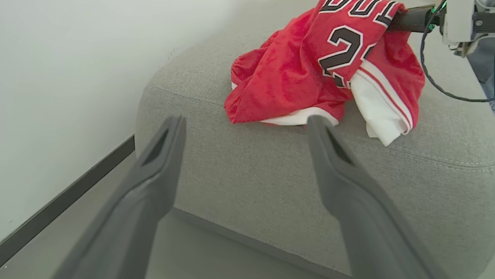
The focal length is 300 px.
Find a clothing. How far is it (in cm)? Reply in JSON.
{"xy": [329, 61], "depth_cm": 36.5}
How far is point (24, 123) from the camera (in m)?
0.569
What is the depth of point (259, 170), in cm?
43.0
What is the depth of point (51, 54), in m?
0.588
